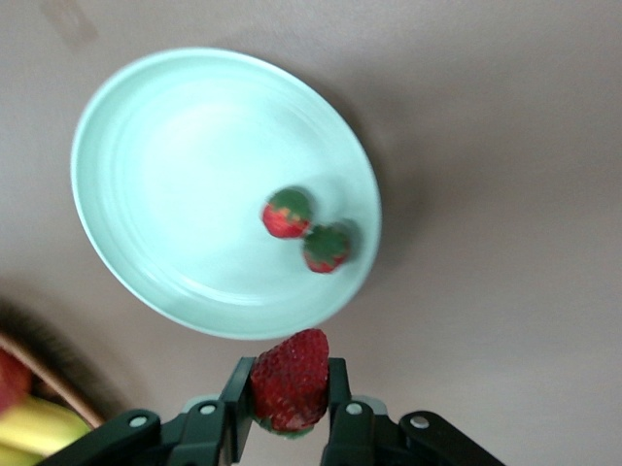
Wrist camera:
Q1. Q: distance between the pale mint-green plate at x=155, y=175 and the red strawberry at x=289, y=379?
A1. I get 177 millimetres.

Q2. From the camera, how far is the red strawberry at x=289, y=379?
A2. Its depth is about 137 millimetres.

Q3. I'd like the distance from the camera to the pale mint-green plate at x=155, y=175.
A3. I'd say 252 millimetres.

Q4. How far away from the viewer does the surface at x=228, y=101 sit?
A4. The camera is 224 millimetres from the surface at x=228, y=101.

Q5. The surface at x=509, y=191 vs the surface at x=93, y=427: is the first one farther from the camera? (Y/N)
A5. N

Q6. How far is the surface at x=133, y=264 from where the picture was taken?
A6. 273 millimetres from the camera.

